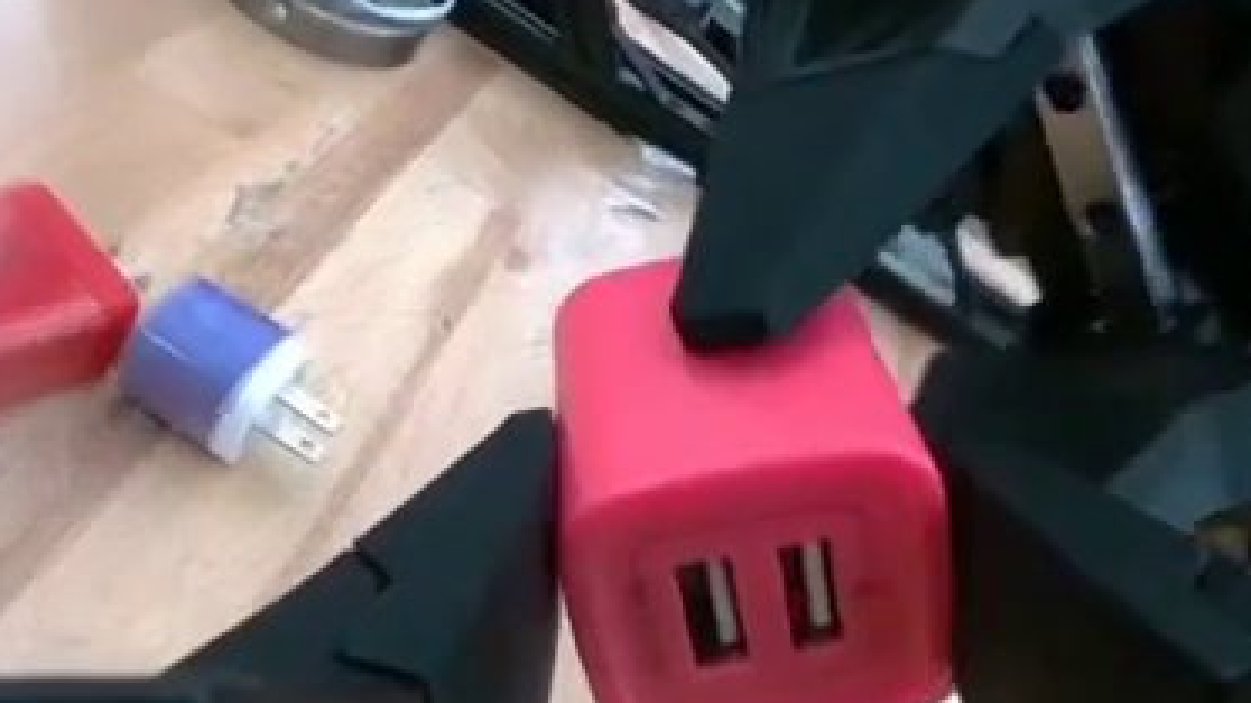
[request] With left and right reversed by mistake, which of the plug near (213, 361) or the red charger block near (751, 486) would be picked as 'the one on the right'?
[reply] the plug
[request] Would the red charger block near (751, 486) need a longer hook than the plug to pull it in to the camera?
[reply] no
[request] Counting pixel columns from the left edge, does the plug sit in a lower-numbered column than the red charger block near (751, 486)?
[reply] yes
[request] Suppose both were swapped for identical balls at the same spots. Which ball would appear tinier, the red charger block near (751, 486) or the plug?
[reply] the plug
